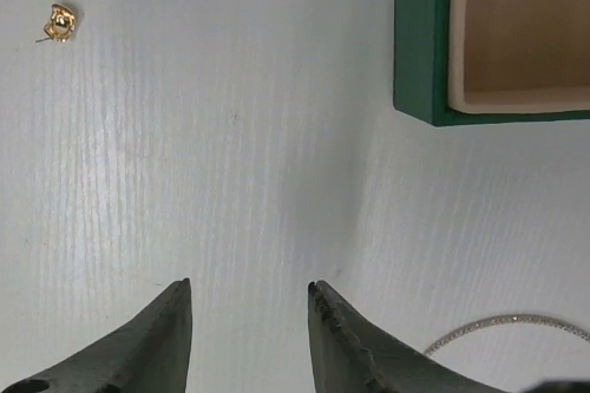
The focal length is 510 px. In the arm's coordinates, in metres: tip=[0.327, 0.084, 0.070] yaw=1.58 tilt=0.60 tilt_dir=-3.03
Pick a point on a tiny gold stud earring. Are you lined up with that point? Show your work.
Tiny gold stud earring: pixel (59, 27)
Spot straight below the gripper: (259, 230)
Gap right in the image ≈ -0.074 m
Gap up in the image ≈ 0.078 m
Image right, in the arm's axes = (cos(yaw), sin(yaw)) = (cos(1.58), sin(1.58)) = (-0.009, 1.000)
Image up, in the arm's axes = (-sin(yaw), cos(yaw)) = (-1.000, -0.009)
Move = gap right × image right + gap up × image up = -0.074 × (-0.009, 1.000) + 0.078 × (-1.000, -0.009) = (-0.077, -0.075) m
Goal = tip + move = (0.327, 0.084) + (-0.077, -0.075) = (0.250, 0.009) m
Distance to move = √((-0.077)² + (-0.075)²) = 0.107 m
Lined up (within 0.02 m)? 0.107 ≥ 0.02, so no
